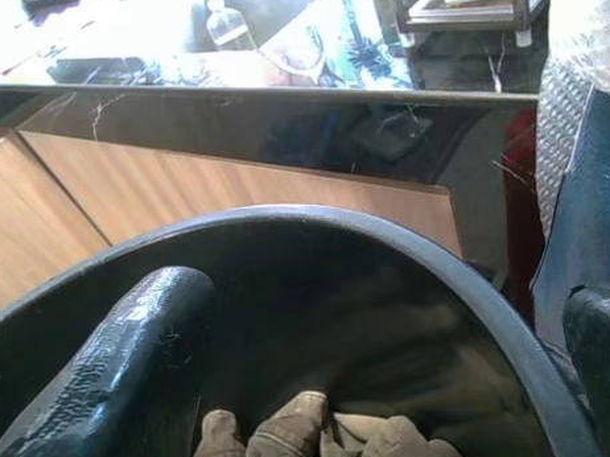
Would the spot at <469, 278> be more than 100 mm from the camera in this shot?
yes
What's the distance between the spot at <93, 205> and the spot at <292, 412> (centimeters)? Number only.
89.3
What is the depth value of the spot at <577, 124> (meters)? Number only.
0.296
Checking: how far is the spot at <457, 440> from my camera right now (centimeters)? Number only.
25.6
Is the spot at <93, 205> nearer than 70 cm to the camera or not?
no
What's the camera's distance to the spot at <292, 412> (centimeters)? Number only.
31.7
